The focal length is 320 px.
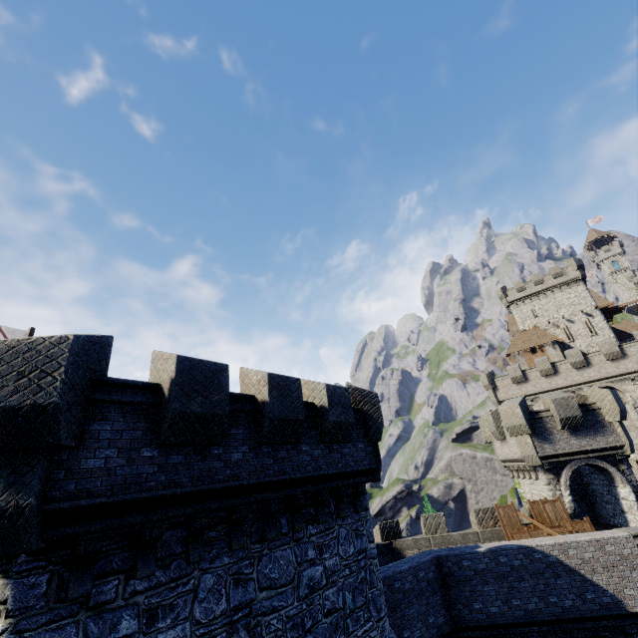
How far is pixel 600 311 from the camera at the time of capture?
44.5m

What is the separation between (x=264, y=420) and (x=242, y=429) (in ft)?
1.90

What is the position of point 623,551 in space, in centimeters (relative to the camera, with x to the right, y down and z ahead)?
(1304, 997, 1366)

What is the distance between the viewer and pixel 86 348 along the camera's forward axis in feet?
19.0

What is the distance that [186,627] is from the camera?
6.00 meters

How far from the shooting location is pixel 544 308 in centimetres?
4878

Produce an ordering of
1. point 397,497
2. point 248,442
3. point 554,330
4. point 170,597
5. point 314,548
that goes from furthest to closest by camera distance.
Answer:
point 397,497
point 554,330
point 314,548
point 248,442
point 170,597

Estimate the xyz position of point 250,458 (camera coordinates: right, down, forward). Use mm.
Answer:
(-1683, 3428, 7863)

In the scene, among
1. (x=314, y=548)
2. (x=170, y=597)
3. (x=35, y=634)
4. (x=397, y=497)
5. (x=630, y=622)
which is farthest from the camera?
(x=397, y=497)

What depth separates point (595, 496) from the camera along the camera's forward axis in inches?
818

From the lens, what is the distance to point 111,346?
6.63 meters

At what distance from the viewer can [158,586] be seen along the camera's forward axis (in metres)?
5.90

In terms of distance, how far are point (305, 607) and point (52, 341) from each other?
845 cm

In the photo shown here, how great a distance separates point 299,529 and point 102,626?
4.54 meters

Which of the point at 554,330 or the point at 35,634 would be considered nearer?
the point at 35,634

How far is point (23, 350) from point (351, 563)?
33.2 ft

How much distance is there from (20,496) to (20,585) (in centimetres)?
134

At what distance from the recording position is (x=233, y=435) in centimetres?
775

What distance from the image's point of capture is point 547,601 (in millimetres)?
13445

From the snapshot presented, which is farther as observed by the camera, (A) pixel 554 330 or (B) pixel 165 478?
(A) pixel 554 330

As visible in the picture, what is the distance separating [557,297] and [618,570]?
44.0m

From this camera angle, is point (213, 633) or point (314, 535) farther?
point (314, 535)

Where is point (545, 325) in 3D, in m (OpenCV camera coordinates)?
(34.21, 0.98, 48.12)
